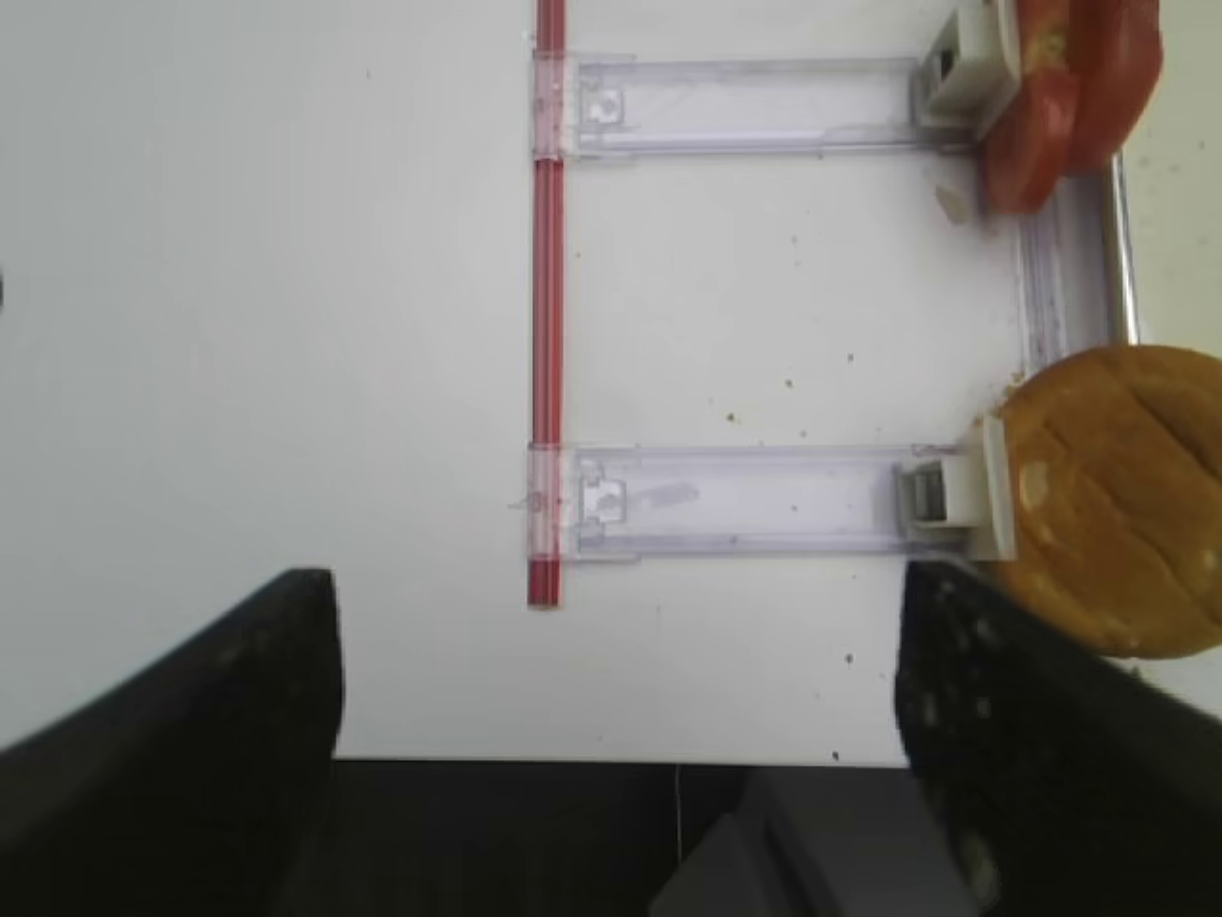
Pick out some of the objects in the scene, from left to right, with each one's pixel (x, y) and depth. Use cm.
- red strip: [548, 251], 32.5 cm
- clear plastic rail: [583, 503], 31.1 cm
- clear plastic rail: [585, 107], 33.3 cm
- white plastic block: [969, 491], 26.2 cm
- white plastic block: [972, 71], 29.0 cm
- red tomato slice: [1026, 153], 27.5 cm
- red tomato slice: [1114, 46], 25.9 cm
- round brown bun: [1116, 453], 26.5 cm
- metal rod: [1116, 218], 30.5 cm

